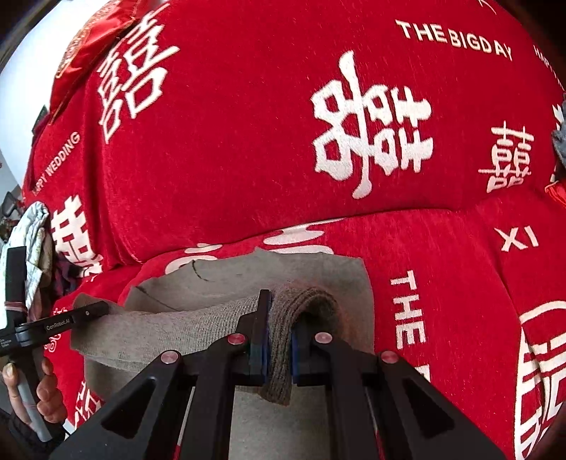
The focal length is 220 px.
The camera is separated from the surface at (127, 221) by 0.40 m.
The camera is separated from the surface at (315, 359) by 0.07 m.
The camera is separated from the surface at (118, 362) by 0.15 m.
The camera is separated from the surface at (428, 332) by 0.18 m.
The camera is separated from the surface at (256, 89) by 0.24 m.
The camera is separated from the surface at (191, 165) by 0.31 m.
